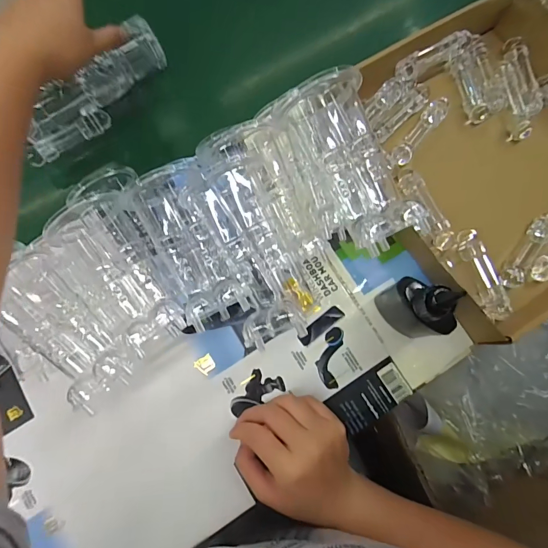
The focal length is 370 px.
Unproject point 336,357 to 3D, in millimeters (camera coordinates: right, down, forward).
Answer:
(64, 85, 375)

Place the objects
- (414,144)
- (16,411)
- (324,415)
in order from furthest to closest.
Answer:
(414,144), (16,411), (324,415)

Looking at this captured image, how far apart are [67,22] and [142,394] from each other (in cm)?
33.3

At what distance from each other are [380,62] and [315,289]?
0.252 metres

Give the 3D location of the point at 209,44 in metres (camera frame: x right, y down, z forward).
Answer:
(-0.112, -0.398, 0.644)

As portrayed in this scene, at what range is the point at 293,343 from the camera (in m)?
0.375

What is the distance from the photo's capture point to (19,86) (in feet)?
0.857

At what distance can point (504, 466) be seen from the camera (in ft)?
1.877

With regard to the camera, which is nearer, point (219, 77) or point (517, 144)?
point (517, 144)

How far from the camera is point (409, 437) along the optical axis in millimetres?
609

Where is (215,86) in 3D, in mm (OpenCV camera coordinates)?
(-110, -353, 697)

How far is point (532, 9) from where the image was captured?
16.41 inches

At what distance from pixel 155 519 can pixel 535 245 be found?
1.523 feet

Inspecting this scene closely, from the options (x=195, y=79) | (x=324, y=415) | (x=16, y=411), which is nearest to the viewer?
(x=324, y=415)

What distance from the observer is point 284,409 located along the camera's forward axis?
32.0 cm

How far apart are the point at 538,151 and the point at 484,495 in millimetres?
484

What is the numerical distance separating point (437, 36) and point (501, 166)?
165 mm

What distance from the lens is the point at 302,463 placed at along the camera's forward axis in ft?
0.964

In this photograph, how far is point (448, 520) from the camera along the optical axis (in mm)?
356

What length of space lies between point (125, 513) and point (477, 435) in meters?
0.505

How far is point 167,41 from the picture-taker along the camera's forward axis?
1.993 feet

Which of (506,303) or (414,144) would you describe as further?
(414,144)

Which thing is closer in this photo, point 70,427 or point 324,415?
point 324,415
